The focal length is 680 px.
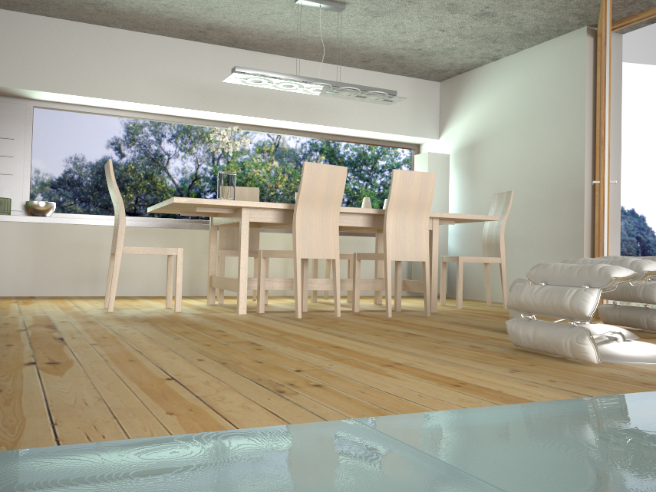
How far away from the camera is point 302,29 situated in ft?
20.0

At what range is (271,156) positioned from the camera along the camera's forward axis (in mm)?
7329

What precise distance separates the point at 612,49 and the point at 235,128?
3438 millimetres

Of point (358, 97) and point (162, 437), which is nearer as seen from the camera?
point (162, 437)

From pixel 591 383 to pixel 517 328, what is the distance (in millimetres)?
755

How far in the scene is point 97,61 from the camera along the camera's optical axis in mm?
6155

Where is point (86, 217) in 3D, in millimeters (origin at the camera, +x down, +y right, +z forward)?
(-270, -2294, 6492)

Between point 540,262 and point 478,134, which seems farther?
point 478,134

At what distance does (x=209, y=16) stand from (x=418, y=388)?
4.66 meters

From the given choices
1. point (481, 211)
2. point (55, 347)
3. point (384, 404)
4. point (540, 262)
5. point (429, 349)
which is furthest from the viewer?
point (481, 211)

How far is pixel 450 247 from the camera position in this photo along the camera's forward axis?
748 cm

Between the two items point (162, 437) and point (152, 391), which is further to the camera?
point (152, 391)

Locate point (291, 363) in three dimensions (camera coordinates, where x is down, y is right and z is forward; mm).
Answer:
(433, -136, 2518)

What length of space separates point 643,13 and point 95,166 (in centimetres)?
504

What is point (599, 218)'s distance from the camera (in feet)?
16.3

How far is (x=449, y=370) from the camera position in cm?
244

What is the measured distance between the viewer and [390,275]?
15.4ft

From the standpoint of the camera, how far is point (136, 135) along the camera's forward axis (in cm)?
673

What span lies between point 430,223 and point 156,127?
315 centimetres

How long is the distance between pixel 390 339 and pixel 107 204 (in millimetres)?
4156

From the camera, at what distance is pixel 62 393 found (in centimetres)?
189

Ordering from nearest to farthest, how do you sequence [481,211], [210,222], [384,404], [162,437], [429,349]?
[162,437]
[384,404]
[429,349]
[210,222]
[481,211]

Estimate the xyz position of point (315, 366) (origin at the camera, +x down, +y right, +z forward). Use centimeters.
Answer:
(43, -4, 246)
